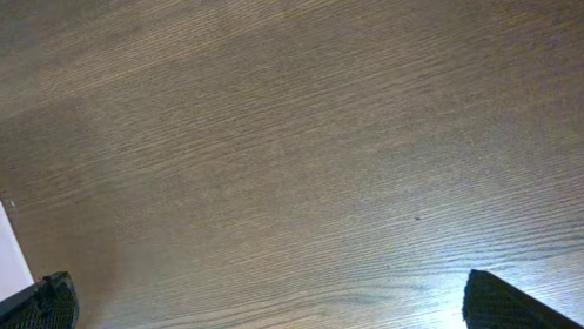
Q: depth from camera for the spot at pixel [166, 254]
A: Somewhere near 14.4 inches.
Q: How far is the spot at pixel [183, 107] from me, looking through this camera?
A: Roughly 14.1 inches.
Q: is the spot at pixel [183, 12] more distant from the lens than the spot at pixel [475, 321]
(Y/N)
A: Y.
Q: Tell me the distance from the viewpoint to the spot at pixel [481, 213].
A: It's about 13.8 inches away.
Q: From the spot at pixel [396, 22], how far is the spot at pixel [475, 321]?
A: Around 11.9 inches, point to point.
Q: At what distance from the camera does the spot at pixel [570, 327] appear?
A: Maybe 2.8 inches.
Q: Report the depth value at the spot at pixel [396, 22].
A: Maybe 13.6 inches.
Q: How far from the spot at pixel [183, 12] is the spot at pixel [570, 327]?
A: Estimated: 14.3 inches.
